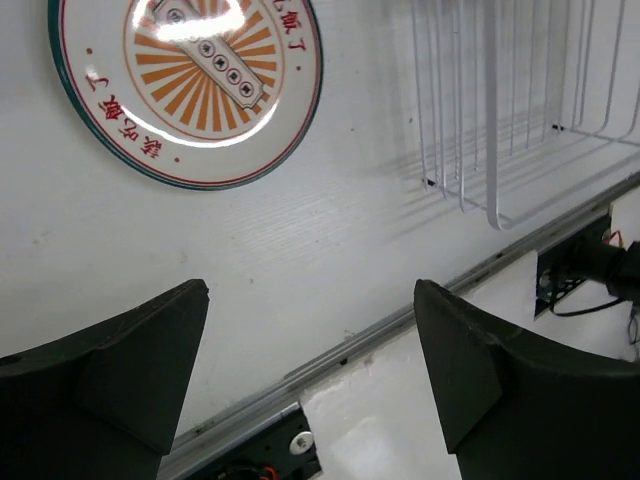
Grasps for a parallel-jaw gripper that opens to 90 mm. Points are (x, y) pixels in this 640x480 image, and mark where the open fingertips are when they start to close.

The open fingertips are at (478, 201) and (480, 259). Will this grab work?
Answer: No

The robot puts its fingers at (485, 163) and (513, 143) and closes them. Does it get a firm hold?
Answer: No

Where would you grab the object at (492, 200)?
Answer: [[482, 168], [482, 230]]

